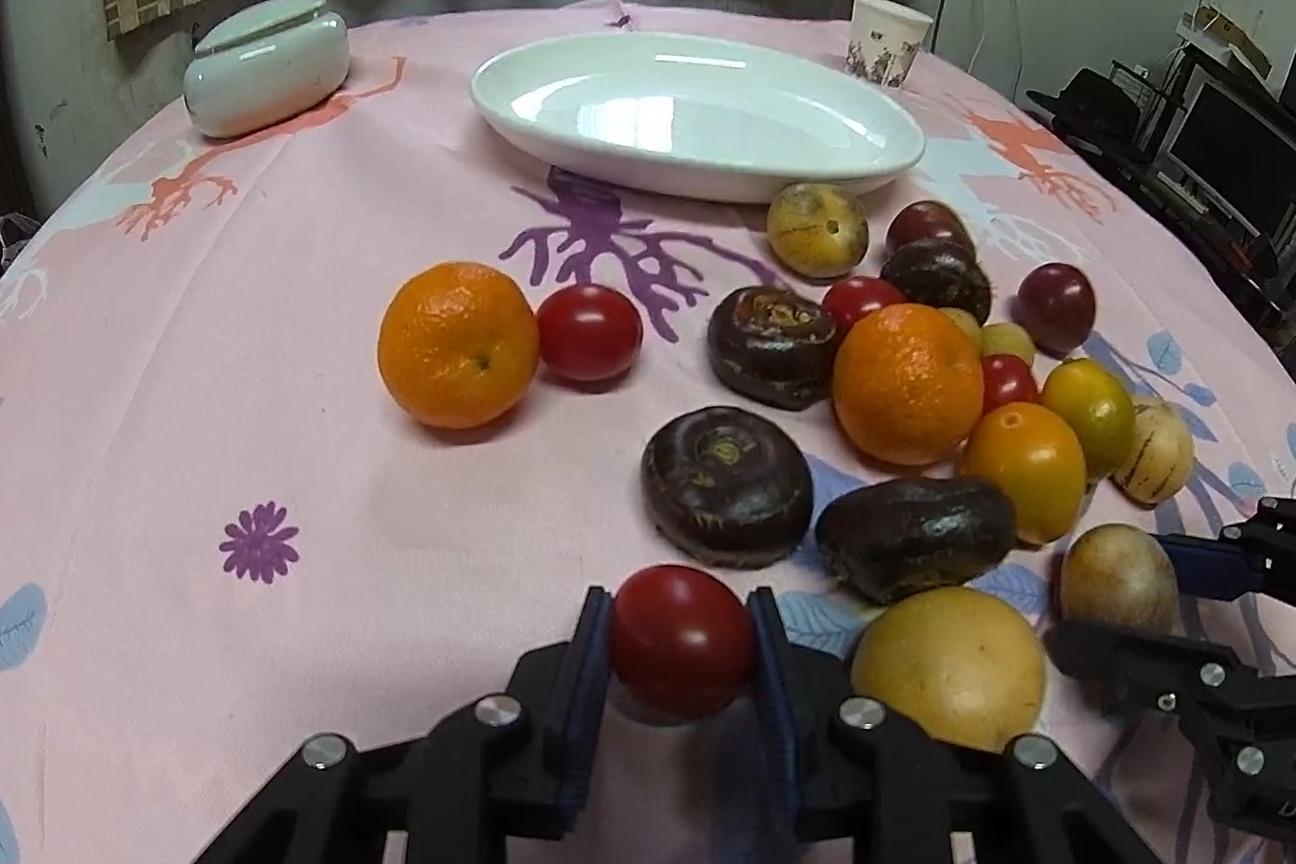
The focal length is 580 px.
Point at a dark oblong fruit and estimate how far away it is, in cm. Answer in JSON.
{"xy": [726, 487], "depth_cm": 13.4}
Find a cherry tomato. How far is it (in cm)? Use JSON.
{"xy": [590, 325], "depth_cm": 16.0}
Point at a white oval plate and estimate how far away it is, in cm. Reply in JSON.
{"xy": [653, 112], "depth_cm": 30.4}
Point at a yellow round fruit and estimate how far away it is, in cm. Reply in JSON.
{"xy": [952, 658], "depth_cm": 10.2}
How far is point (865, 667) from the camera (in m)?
0.112
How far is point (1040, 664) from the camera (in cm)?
10.3
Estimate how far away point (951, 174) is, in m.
0.320
